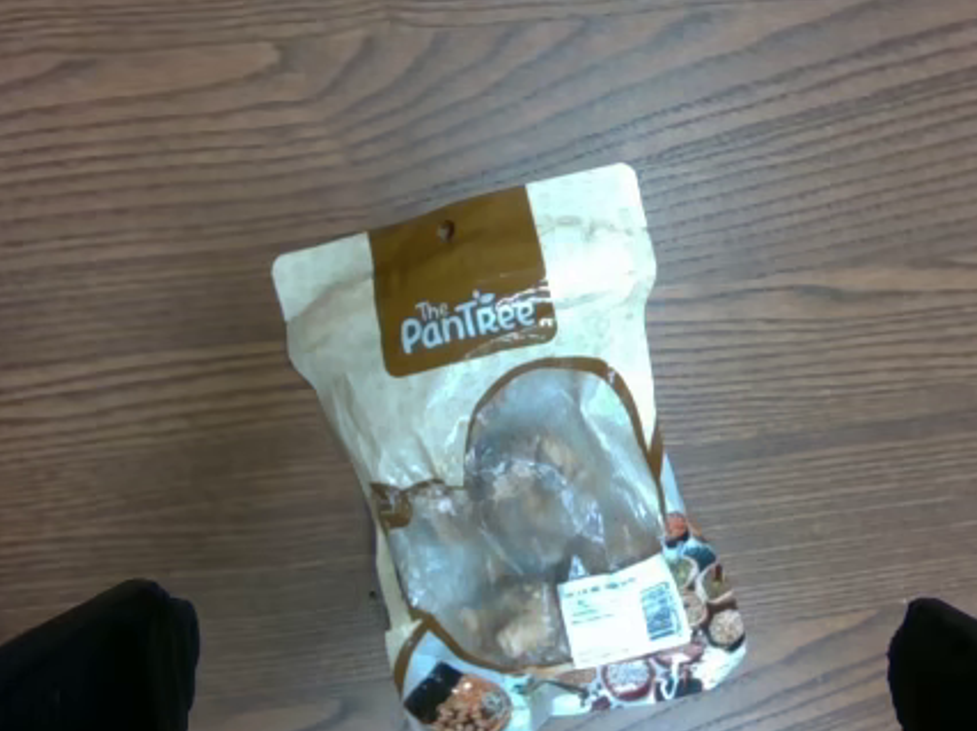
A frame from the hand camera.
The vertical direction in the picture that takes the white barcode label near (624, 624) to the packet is up.
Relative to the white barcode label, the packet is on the left in the image.
